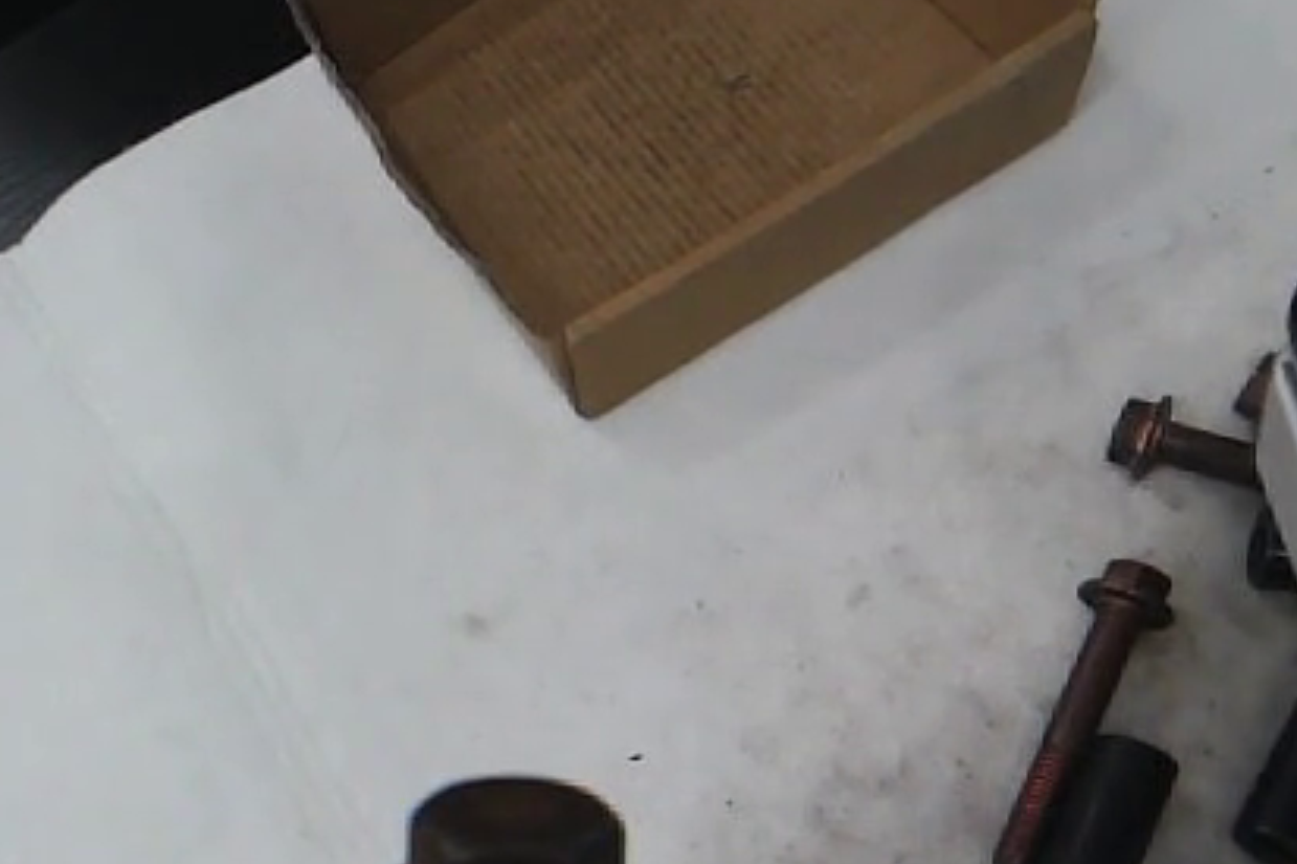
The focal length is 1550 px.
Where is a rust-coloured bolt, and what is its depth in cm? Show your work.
Pixel: (1125, 601)
Endpoints: (1006, 824), (1147, 565)
Span in the image = sqrt((1147 - 1006)**2 + (824 - 565)**2) = 295 px
Physical span ~ 6.4 cm
Depth = focal length * physical span / span in the image = 1550 * 6.4 / 295 = 33.6 cm
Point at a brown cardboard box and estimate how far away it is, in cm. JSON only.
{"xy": [657, 120], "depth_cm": 43.2}
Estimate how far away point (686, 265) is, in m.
0.367
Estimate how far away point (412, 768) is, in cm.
37.2
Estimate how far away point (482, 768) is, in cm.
36.9
